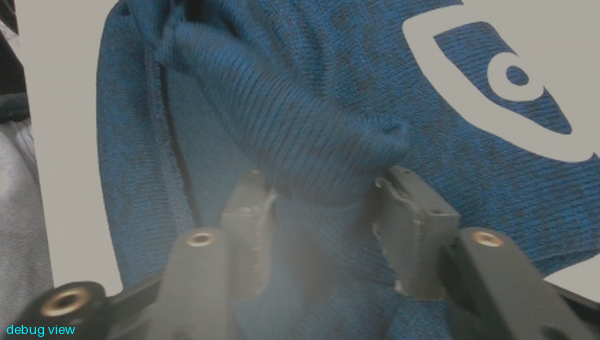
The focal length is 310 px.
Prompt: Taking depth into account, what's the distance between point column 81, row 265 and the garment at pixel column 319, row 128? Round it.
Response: 0.12 metres.

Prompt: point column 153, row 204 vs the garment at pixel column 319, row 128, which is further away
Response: Point column 153, row 204.

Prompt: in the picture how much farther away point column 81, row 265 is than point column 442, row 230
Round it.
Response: 0.06 metres.

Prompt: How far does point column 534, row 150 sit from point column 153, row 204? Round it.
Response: 0.14 metres.

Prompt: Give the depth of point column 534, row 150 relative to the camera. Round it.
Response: 0.11 metres.

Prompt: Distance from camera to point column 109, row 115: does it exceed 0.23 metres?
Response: No.

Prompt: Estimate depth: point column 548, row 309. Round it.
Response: 0.05 metres.

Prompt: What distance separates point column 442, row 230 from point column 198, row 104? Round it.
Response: 0.12 metres.

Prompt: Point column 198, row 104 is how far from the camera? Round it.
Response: 0.15 metres.

